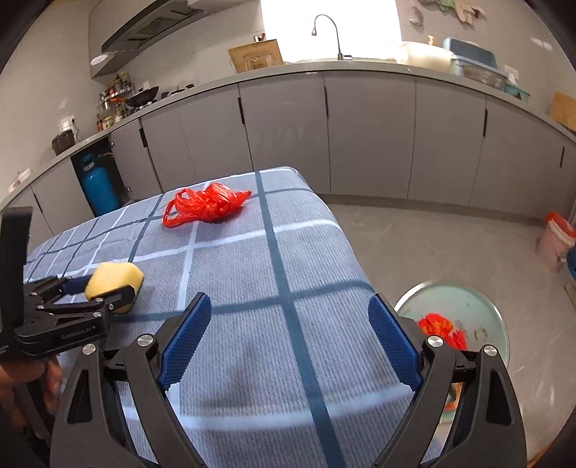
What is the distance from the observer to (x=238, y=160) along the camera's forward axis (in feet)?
3.905

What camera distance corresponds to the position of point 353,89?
0.807 meters

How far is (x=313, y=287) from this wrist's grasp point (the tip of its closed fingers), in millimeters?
74

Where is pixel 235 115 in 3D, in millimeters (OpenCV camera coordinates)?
(-280, -638, 1020)

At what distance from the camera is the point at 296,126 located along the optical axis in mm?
992

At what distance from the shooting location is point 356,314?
17.0cm

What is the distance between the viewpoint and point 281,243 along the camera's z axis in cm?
25.6

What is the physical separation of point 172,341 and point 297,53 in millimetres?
1673

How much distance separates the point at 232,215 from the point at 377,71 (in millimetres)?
927

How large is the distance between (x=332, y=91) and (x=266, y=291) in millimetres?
977

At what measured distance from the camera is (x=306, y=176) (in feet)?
3.790

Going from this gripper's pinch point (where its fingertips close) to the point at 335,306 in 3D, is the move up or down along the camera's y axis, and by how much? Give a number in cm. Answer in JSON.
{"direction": "down", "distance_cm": 2.3}

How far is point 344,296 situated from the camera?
187mm

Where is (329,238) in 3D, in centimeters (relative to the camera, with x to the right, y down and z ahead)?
(4.7, 0.2, 25.4)

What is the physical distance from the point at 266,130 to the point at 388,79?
2.144 ft

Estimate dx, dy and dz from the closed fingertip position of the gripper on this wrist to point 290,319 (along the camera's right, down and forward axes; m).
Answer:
(0.000, 0.032, 0.046)

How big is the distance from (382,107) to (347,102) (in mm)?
166

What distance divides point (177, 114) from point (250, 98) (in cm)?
49.7

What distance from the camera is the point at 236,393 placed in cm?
12.7

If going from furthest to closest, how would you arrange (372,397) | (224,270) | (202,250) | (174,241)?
(174,241), (202,250), (224,270), (372,397)

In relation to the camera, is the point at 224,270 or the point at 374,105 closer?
the point at 224,270

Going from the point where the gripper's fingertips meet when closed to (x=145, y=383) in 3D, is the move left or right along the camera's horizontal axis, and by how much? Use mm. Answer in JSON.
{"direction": "left", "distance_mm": 45}

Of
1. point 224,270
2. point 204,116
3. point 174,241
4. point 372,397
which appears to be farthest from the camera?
point 204,116

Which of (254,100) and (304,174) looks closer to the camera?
(254,100)

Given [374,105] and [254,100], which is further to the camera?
[254,100]

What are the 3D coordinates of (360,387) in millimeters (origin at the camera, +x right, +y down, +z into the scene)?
(49, 102, 119)

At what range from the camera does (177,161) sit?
1.286 m
